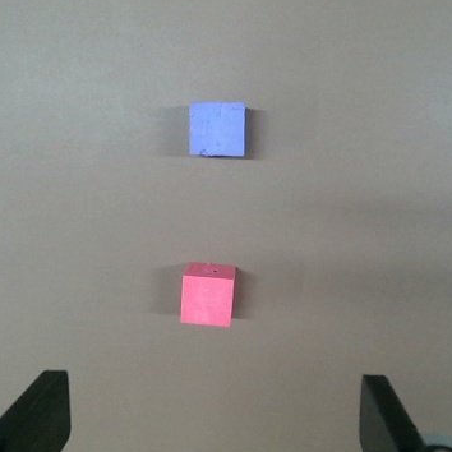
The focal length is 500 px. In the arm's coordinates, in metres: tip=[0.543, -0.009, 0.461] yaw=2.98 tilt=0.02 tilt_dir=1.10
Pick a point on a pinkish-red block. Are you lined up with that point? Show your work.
Pinkish-red block: at (207, 299)
Spot straight below the gripper: (241, 224)
Offset right in the picture ≈ -0.041 m
Offset up in the picture ≈ -0.080 m
Picture right, in the arm's axes = (cos(yaw), sin(yaw)) = (cos(2.98), sin(2.98)) = (-0.987, 0.161)
Picture up, in the arm's axes = (-sin(yaw), cos(yaw)) = (-0.161, -0.987)
Move = offset right * picture right + offset up * picture up = -0.041 * (-0.987, 0.161) + (-0.080) * (-0.161, -0.987) = (0.053, 0.072) m
New position = tip + move = (0.543, -0.009) + (0.053, 0.072) = (0.596, 0.063) m
Distance to move = sqrt(0.053^2 + 0.072^2) = 0.089 m
Lined up (within 0.02 m)? 0.089 >= 0.02, so no
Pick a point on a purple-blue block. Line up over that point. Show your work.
Purple-blue block: at (215, 121)
Spot straight below the gripper: (241, 224)
Offset right in the picture ≈ -0.025 m
Offset up in the picture ≈ 0.125 m
Picture right, in the arm's axes = (cos(yaw), sin(yaw)) = (cos(2.98), sin(2.98)) = (-0.987, 0.161)
Picture up, in the arm's axes = (-sin(yaw), cos(yaw)) = (-0.161, -0.987)
Move = offset right * picture right + offset up * picture up = -0.025 * (-0.987, 0.161) + 0.125 * (-0.161, -0.987) = (0.005, -0.127) m
New position = tip + move = (0.543, -0.009) + (0.005, -0.127) = (0.548, -0.136) m
Distance to move = sqrt(0.005^2 + (-0.127)^2) = 0.127 m
Lined up already (within 0.02 m)? 0.127 >= 0.02, so no
